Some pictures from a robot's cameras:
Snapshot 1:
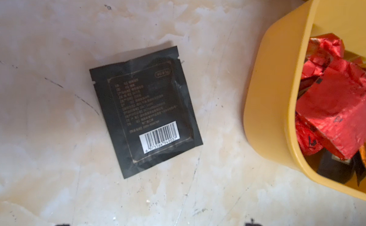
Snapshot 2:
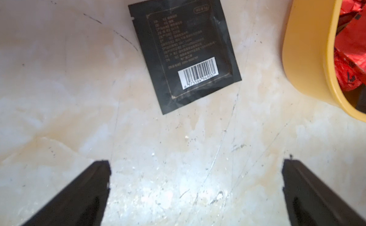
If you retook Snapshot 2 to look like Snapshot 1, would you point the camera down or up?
up

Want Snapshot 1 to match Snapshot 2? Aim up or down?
down

